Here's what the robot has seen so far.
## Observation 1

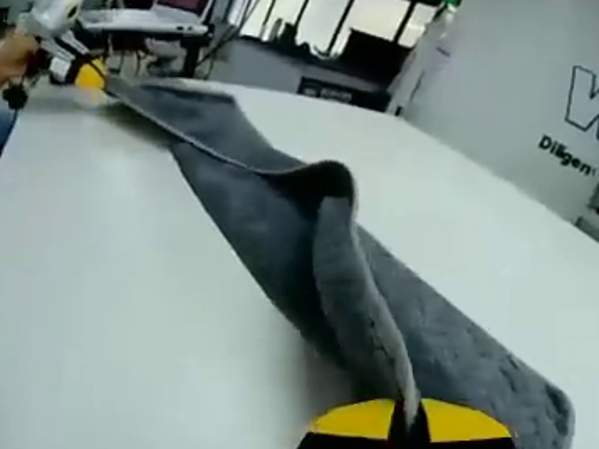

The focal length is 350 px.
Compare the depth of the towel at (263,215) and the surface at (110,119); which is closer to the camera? The towel at (263,215)
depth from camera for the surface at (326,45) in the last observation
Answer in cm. About 447.5 centimetres
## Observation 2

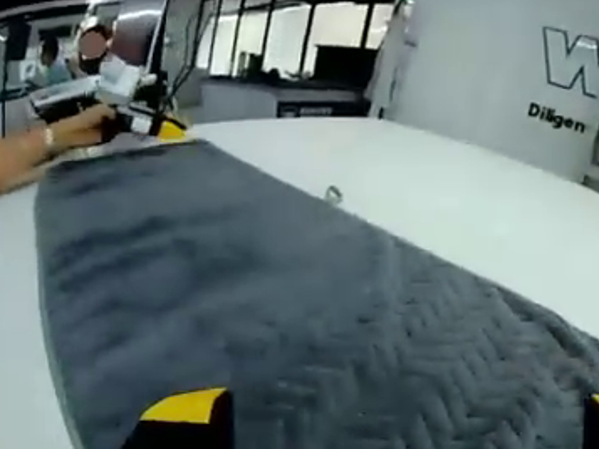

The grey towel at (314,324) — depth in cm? About 22.7 centimetres
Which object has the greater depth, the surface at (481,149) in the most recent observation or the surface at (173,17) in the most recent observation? The surface at (173,17) in the most recent observation
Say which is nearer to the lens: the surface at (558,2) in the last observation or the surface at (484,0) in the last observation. The surface at (558,2) in the last observation
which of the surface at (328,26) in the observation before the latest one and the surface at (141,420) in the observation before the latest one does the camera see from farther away The surface at (328,26) in the observation before the latest one
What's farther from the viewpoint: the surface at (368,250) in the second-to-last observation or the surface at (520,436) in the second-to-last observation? The surface at (368,250) in the second-to-last observation
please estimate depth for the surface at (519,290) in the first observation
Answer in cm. About 35.6 centimetres
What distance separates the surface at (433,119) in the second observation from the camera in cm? About 265.0 centimetres
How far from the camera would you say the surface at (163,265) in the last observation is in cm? About 28.3 centimetres
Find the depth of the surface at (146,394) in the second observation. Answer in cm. About 16.8 centimetres
